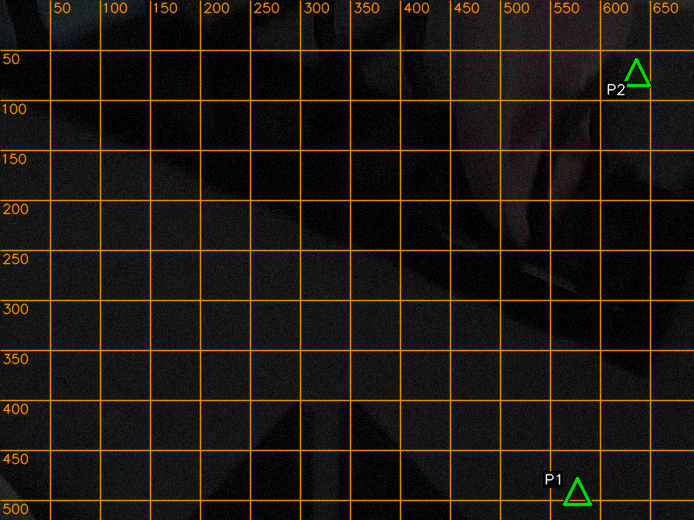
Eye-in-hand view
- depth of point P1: 271 millimeters
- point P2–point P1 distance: 369 millimeters
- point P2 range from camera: 558 millimeters
